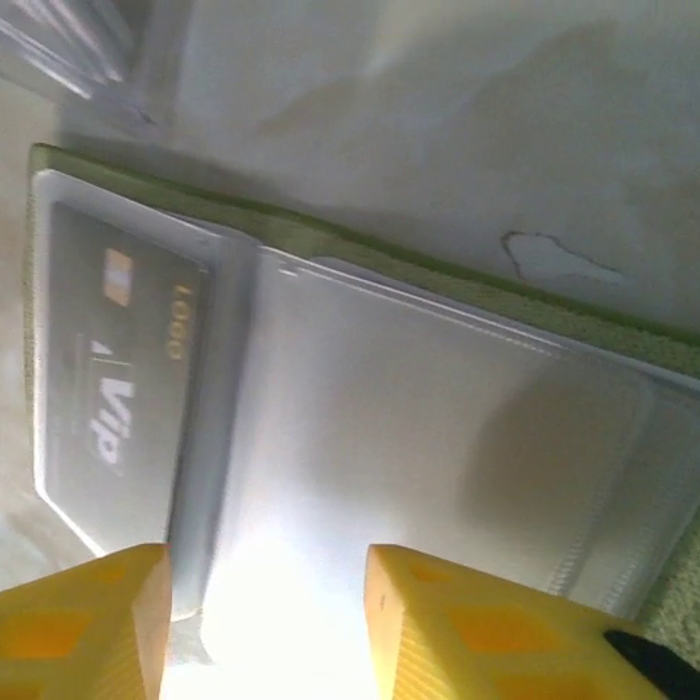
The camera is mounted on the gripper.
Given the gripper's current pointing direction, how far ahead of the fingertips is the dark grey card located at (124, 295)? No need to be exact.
roughly 4 centimetres
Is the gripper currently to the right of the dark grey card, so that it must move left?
yes
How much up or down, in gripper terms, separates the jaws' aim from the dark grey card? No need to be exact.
up: 3 centimetres
